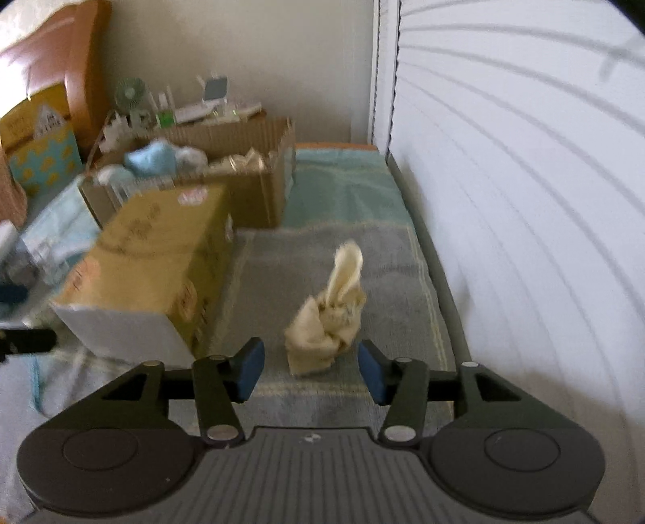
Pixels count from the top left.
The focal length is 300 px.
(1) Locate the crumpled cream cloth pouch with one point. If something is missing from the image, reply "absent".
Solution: (x=329, y=322)
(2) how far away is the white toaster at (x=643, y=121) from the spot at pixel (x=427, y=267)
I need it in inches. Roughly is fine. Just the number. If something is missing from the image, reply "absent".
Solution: absent
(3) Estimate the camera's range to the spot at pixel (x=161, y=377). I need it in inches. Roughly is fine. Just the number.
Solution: 3
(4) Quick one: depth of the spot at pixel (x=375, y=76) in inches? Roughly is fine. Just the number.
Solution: 28
